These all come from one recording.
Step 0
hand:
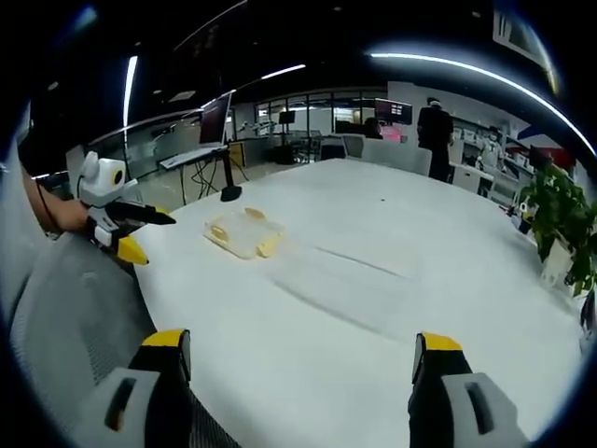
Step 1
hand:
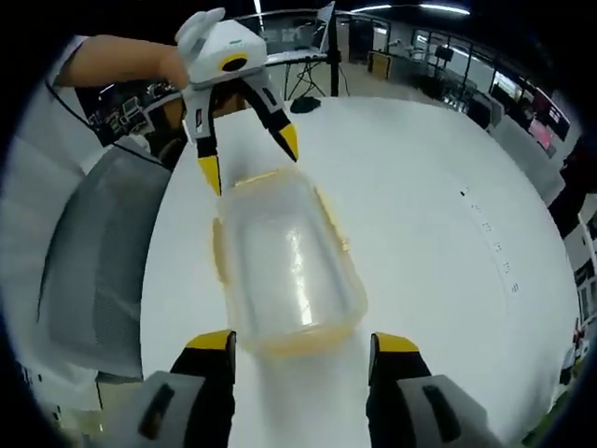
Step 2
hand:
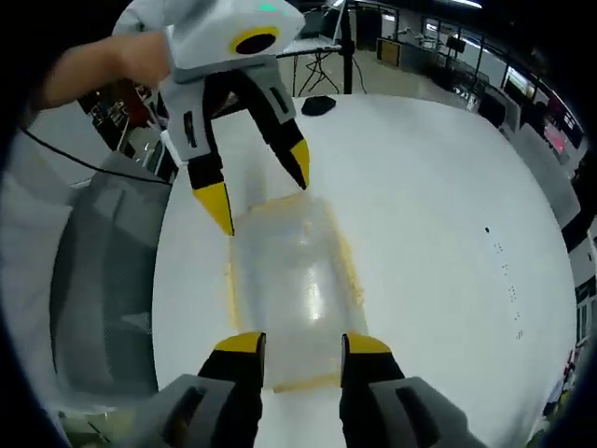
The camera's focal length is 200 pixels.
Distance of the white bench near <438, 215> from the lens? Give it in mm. around 258 millimeters
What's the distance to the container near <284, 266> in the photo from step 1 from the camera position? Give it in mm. around 239 millimeters
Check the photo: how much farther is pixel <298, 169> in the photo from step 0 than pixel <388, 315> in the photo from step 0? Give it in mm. around 659 millimeters
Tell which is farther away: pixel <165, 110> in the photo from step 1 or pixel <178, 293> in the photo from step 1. pixel <165, 110> in the photo from step 1
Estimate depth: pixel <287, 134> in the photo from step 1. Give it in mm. around 211 millimeters
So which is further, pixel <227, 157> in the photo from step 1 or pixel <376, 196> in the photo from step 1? pixel <227, 157> in the photo from step 1
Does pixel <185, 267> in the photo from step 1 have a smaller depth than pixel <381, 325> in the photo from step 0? no
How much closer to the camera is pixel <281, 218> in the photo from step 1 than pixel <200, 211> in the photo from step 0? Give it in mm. 228 millimeters
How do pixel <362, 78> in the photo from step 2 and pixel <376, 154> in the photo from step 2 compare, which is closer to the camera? pixel <376, 154> in the photo from step 2
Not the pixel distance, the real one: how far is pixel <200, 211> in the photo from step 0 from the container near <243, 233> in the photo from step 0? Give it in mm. around 223 millimeters
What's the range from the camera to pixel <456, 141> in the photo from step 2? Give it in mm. around 344 millimeters
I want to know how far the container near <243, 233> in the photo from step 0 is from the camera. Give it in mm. around 381 millimeters
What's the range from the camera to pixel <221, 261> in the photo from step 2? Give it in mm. around 261 millimeters
